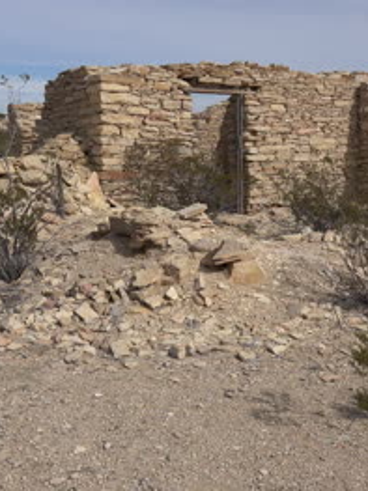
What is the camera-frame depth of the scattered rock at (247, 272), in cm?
527.7
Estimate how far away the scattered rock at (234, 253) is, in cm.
530.1
